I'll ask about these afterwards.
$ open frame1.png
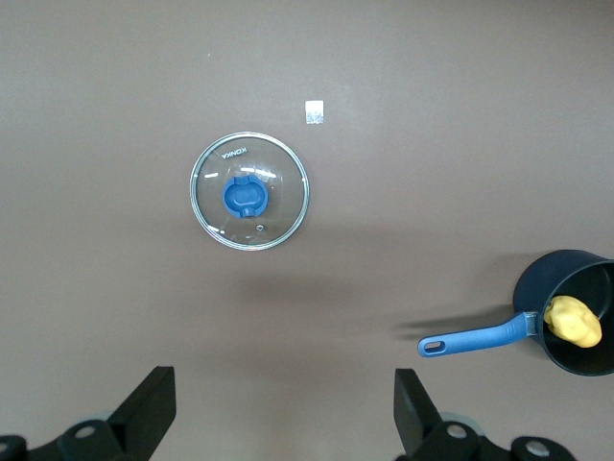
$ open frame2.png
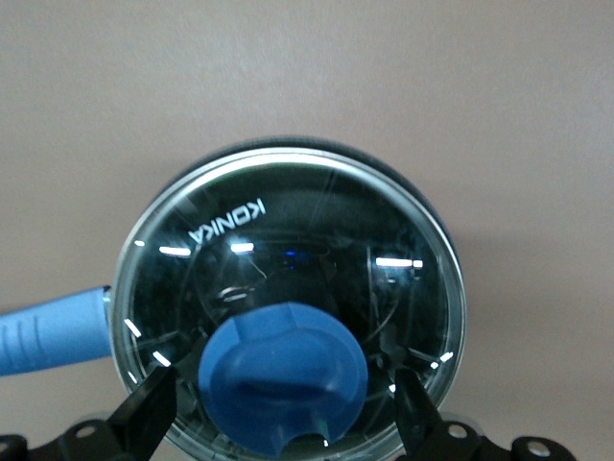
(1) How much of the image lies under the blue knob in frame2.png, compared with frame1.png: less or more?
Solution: less
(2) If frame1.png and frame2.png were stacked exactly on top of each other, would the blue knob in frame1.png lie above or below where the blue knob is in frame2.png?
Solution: above
